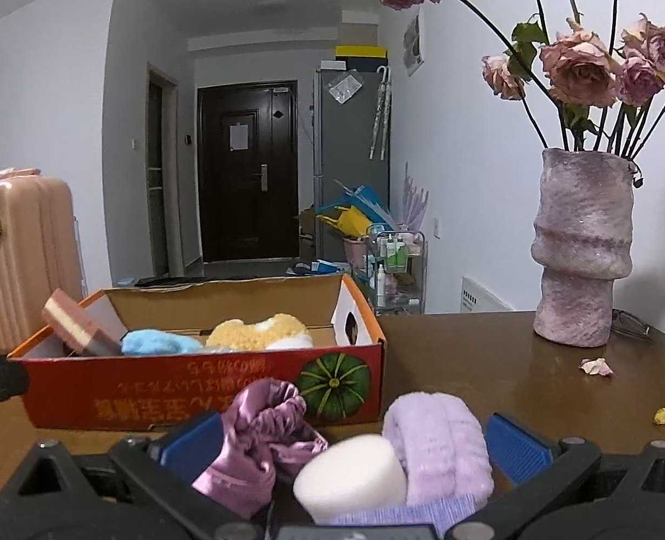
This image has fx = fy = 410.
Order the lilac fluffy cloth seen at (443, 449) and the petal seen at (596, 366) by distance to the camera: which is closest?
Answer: the lilac fluffy cloth
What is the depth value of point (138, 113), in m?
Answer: 2.943 m
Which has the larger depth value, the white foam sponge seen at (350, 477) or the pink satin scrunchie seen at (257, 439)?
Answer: the pink satin scrunchie
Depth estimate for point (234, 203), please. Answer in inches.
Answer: 184.7 in
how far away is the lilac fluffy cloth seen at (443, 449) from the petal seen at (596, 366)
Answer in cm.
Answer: 27.3 cm
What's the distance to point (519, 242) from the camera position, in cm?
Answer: 104.9 cm
